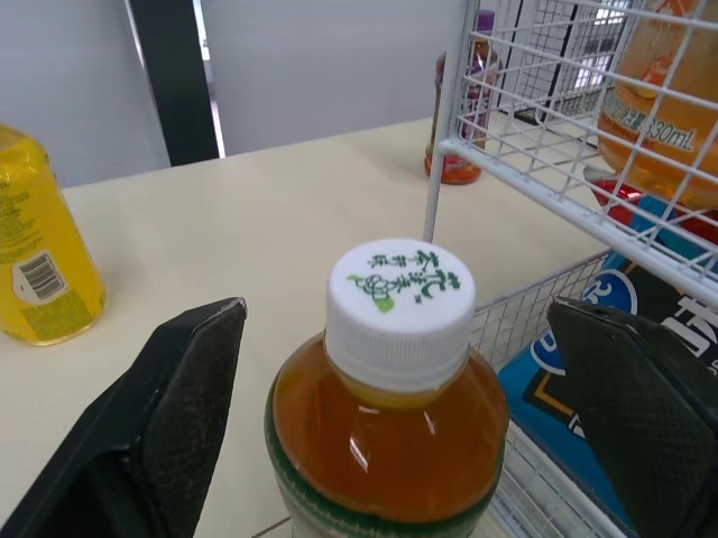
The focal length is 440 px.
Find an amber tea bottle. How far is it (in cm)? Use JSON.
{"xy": [387, 415], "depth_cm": 8.8}
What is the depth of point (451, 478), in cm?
8.8
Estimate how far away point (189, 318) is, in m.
0.081
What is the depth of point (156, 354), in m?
0.069
